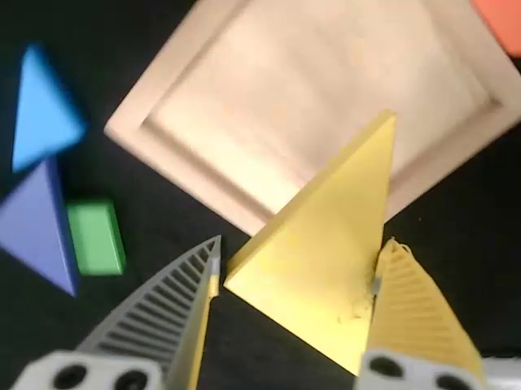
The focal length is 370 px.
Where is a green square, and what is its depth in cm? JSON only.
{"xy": [96, 239], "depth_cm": 16.6}
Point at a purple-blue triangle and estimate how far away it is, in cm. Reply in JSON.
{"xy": [35, 233], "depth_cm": 15.4}
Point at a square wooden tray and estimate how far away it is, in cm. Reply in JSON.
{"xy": [259, 87], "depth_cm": 14.2}
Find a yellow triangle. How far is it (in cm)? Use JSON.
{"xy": [304, 271], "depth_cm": 11.5}
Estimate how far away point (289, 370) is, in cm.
22.7
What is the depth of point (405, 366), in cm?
7.1
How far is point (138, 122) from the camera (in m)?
0.149
